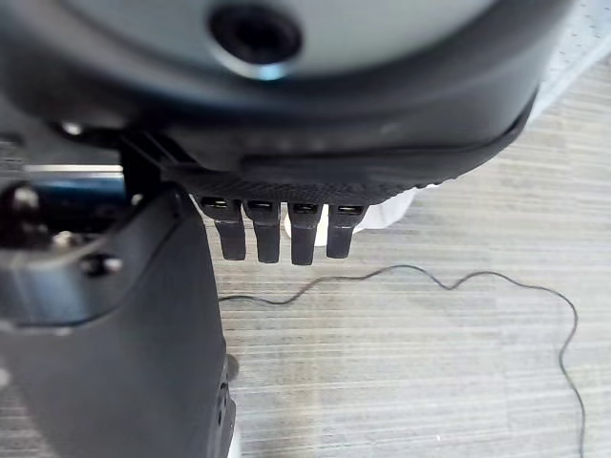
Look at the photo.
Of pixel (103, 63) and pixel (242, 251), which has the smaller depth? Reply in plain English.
Pixel (103, 63) is closer to the camera.
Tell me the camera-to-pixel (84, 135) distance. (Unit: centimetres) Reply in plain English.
The depth is 5.0 cm.
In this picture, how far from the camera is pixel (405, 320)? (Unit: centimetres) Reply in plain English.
Depth: 60.1 cm.
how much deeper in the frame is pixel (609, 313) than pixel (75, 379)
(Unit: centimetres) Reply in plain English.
Pixel (609, 313) sits 61.2 cm further back.
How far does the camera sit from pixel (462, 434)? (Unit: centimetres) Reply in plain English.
It's about 57.1 cm away.
